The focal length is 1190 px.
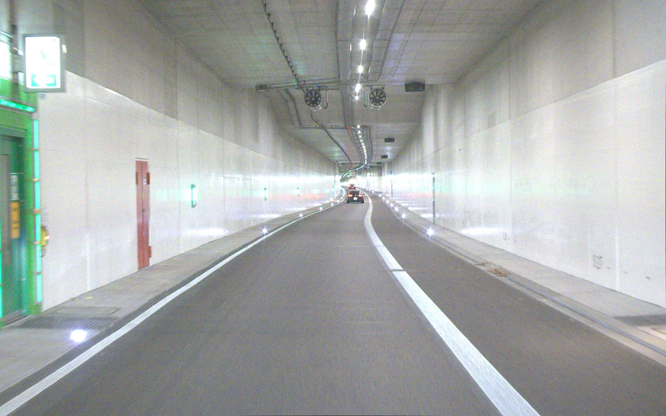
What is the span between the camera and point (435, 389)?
931cm

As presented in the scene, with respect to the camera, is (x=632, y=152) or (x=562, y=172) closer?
(x=632, y=152)

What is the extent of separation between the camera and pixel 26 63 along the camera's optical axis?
12.9 meters

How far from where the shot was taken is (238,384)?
9.49m

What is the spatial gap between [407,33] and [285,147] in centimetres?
3357

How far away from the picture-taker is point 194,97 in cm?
2817

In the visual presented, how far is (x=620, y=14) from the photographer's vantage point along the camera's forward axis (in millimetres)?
17101

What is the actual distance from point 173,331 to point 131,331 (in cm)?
45

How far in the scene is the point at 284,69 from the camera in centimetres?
3412

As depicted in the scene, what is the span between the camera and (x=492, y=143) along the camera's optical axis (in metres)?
32.2

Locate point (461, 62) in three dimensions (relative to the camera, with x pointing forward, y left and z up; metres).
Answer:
(32.63, -3.60, 3.87)

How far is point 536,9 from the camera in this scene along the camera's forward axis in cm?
2297

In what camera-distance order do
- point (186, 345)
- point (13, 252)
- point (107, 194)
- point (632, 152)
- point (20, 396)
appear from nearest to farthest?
1. point (20, 396)
2. point (186, 345)
3. point (13, 252)
4. point (632, 152)
5. point (107, 194)

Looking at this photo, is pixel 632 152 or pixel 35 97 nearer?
pixel 35 97

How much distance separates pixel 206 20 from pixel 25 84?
11118 millimetres

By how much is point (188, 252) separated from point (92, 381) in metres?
16.9

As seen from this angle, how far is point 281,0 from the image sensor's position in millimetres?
21622

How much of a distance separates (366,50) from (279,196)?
25.0 meters

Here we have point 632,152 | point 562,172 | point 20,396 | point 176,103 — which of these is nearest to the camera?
point 20,396

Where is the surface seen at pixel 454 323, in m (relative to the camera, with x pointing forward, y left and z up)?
(13.88, -1.44, -1.39)

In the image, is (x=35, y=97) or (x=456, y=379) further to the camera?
(x=35, y=97)

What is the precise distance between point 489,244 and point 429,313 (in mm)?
17299

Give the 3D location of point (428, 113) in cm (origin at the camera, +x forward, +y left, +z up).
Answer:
(6130, -504, 461)
